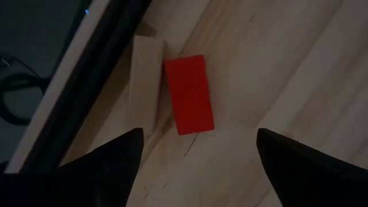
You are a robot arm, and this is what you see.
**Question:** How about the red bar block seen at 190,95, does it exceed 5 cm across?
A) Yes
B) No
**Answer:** B

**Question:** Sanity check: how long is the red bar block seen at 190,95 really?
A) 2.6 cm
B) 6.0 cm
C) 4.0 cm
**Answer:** B

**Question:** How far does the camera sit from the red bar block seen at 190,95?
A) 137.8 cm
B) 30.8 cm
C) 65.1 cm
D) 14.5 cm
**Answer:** D

